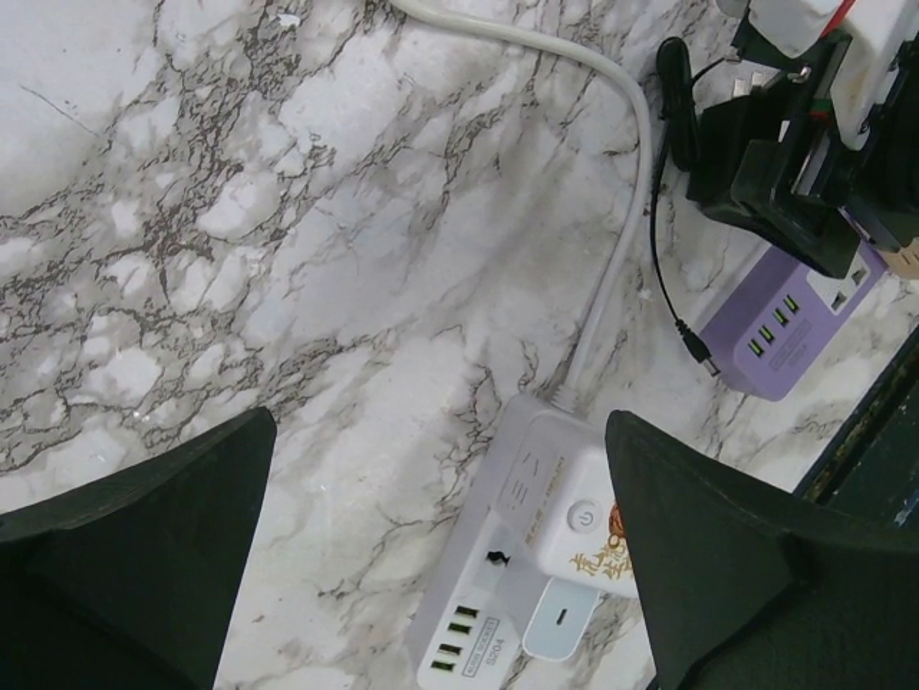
Question: Need to know: does aligning with the purple plastic power strip require a leftward move of the jaws? True or false?
Answer: False

Question: How far in front of the tool tip does the purple plastic power strip sit along the gripper's axis, ignoring sideways offset?
Answer: ~13 centimetres

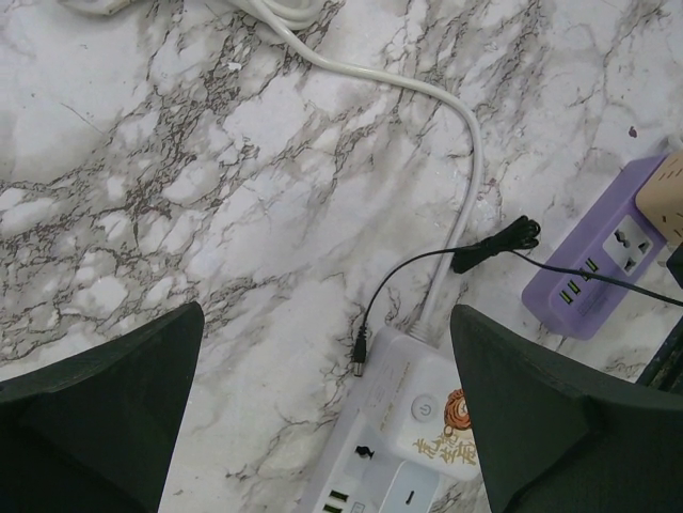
Question: Need to know: does aligning with the purple plastic power strip require a leftward move of the jaws? True or false?
Answer: False

Question: How far in front of the tool tip does the beige cube-shaped socket block sit along the gripper's axis, ignoring sideways offset?
Answer: ~14 centimetres

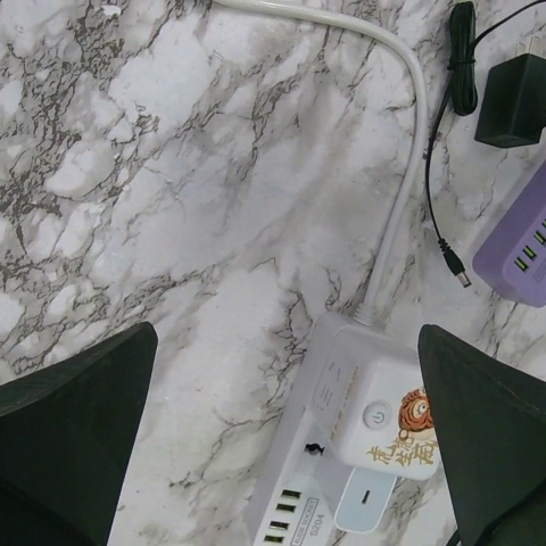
Question: Need to know: does aligning with the black rectangular plug adapter located at (519,90) require a leftward move of the jaws? True or false?
Answer: False

Question: How far in front of the tool tip does the purple plastic power strip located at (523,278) sit along the gripper's axis, ignoring sideways offset?
Answer: ~11 centimetres

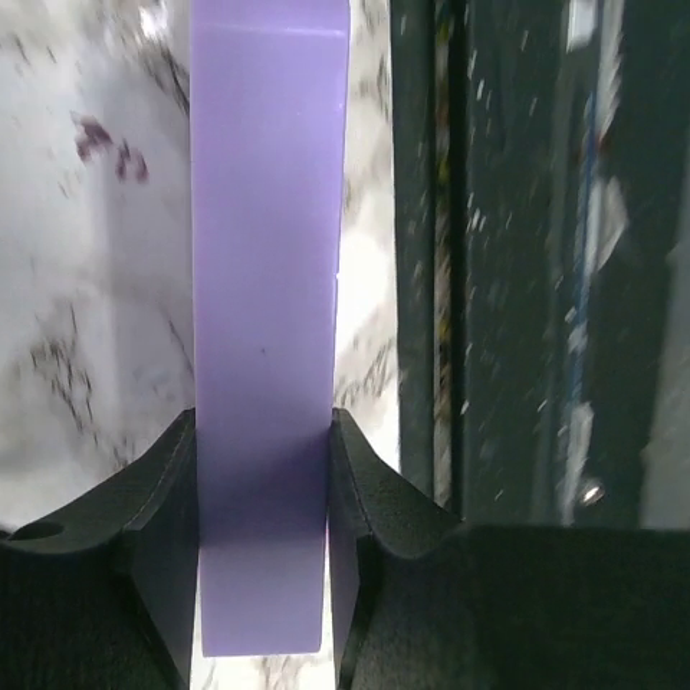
Question: How far in front of the tool tip does the purple plastic power strip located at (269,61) sit along the gripper's axis, ignoring sideways offset?
Answer: ~3 centimetres

